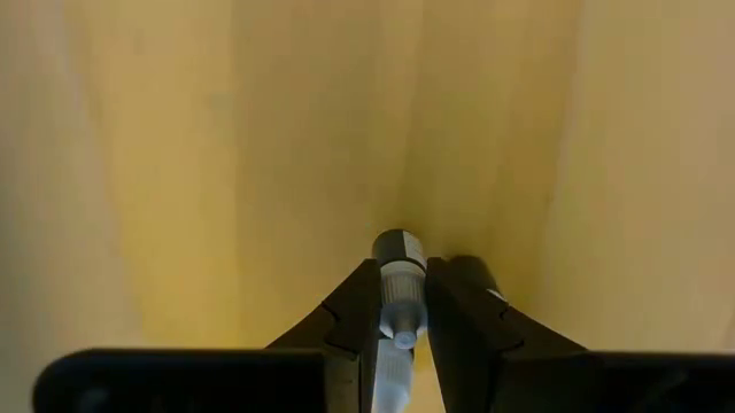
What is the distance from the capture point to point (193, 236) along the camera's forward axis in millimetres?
149

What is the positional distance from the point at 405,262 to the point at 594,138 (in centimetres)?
8.0

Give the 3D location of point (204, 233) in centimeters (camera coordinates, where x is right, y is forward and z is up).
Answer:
(-6.6, 14.8, -0.9)

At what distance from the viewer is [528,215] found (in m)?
0.14

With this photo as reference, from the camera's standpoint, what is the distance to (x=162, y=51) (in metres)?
0.13

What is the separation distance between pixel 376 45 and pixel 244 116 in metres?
0.05

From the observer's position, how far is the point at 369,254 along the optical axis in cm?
14.5

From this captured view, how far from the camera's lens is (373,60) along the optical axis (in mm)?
124

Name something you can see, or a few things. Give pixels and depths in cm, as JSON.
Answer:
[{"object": "tiny food coloring bottle", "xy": [399, 287], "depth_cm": 9.9}]

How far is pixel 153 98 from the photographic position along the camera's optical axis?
133 millimetres

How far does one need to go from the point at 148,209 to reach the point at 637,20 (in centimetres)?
18.4

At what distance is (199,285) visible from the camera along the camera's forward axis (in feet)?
0.51

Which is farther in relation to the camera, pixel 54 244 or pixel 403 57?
pixel 54 244

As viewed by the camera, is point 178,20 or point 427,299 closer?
point 427,299

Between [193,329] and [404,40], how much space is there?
14.5 centimetres

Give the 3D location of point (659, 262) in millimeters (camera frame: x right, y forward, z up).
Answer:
(109, 139, -19)

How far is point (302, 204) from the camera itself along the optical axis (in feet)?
0.46

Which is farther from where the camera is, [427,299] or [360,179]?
[360,179]
